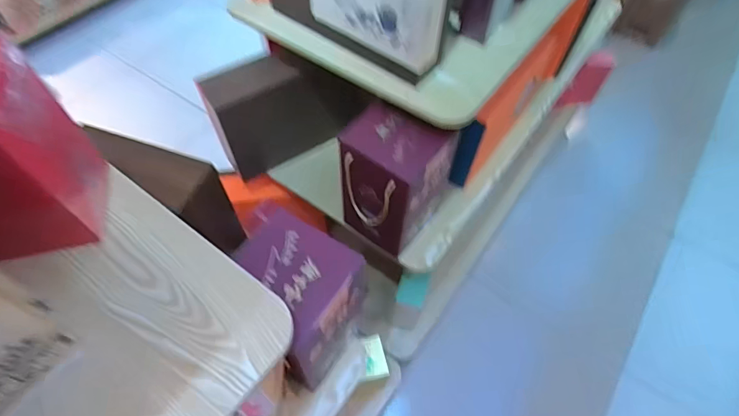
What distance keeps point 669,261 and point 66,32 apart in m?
2.791

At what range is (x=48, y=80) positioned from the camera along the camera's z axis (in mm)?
1836

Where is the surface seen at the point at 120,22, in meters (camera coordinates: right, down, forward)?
(-1.223, -0.914, 2.084)

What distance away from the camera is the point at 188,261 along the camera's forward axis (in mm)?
570

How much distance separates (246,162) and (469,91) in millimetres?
571

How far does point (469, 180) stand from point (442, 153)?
29.0 cm

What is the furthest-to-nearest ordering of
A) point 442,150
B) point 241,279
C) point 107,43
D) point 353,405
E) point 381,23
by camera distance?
point 107,43 → point 353,405 → point 442,150 → point 381,23 → point 241,279

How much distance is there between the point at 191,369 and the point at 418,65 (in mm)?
559

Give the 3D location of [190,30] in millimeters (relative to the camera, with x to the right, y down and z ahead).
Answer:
(-856, -847, 2028)

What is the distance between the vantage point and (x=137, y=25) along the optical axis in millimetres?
2069

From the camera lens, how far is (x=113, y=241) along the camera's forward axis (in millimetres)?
586

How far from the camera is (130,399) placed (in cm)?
47.2

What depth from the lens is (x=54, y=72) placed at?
6.130 ft

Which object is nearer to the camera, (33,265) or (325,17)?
(33,265)

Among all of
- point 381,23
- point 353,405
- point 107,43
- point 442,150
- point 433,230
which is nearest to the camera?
point 381,23

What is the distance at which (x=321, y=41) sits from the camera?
2.780 ft

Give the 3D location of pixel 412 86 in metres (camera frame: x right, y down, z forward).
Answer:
(0.076, -0.214, 0.746)

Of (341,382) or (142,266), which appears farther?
(341,382)

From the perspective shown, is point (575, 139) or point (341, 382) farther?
point (575, 139)

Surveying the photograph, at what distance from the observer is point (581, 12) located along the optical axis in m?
1.064

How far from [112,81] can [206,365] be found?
1.837 meters

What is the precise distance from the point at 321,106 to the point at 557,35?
597 mm

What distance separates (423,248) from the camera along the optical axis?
991 millimetres
